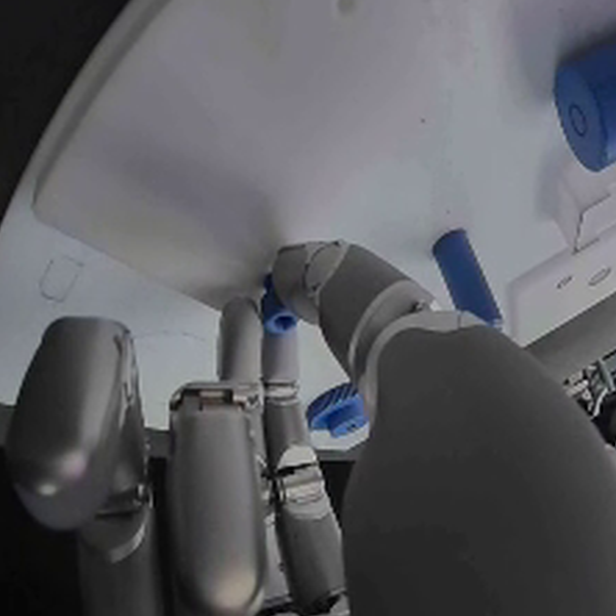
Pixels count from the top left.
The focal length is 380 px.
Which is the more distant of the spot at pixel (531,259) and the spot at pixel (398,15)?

spot at pixel (531,259)

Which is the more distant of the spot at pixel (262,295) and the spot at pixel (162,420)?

spot at pixel (162,420)

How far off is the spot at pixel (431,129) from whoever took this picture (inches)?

4.3

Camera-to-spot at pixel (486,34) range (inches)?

3.6

